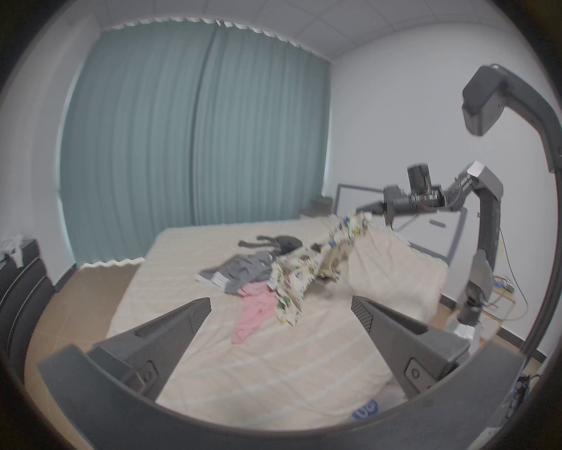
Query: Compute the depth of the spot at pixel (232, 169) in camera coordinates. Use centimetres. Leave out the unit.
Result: 150.0
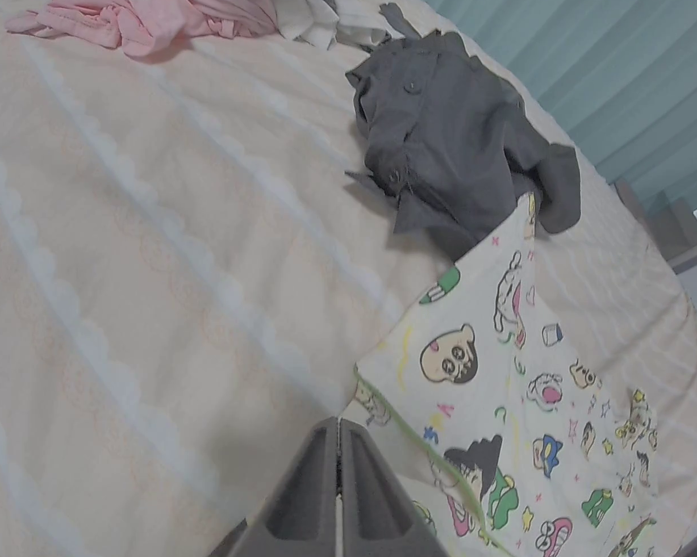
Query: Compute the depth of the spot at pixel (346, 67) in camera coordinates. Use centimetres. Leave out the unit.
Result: 32.5
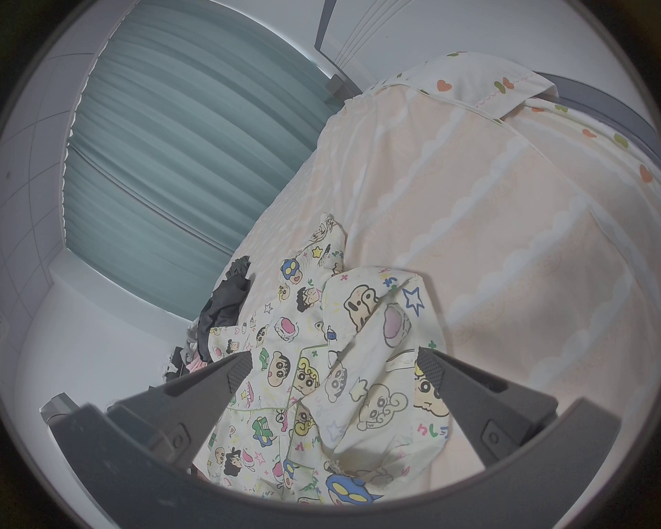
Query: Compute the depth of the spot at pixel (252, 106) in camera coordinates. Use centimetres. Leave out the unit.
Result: 95.2
